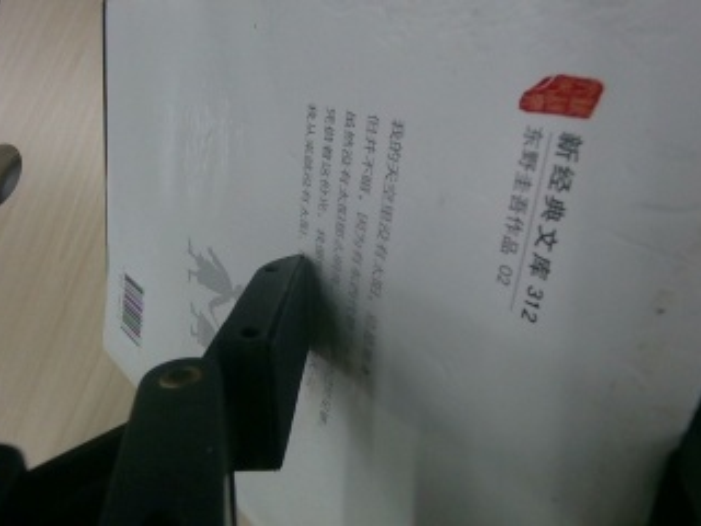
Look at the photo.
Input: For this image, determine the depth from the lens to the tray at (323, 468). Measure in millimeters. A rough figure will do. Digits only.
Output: no tray visible
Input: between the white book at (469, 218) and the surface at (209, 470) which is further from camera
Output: white book at (469, 218)
